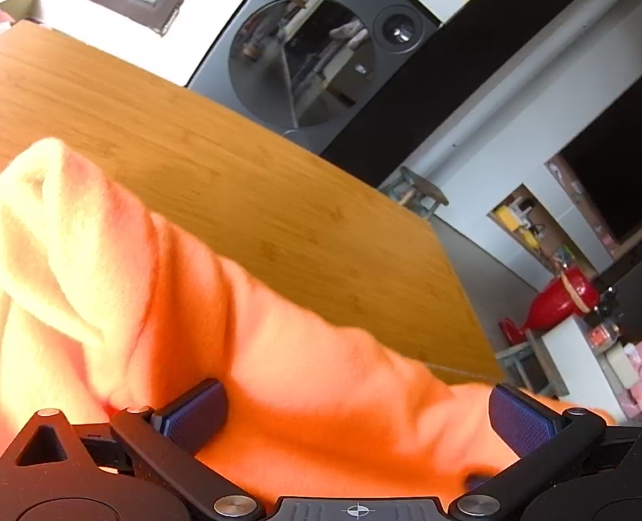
Prompt: what depth is the grey washing machine at (311, 43) at
Use m.
Response: 1.33 m

Prompt: Is the table at (201, 142) less than 0.8 m from the camera? Yes or no?
Response: yes

Prompt: How far is the spot at (475, 262) from me, looking through this camera? Use m.
Response: 2.73 m

Prompt: So how far away from us is the spot at (123, 1) in this picture? Use m.
Response: 1.16 m

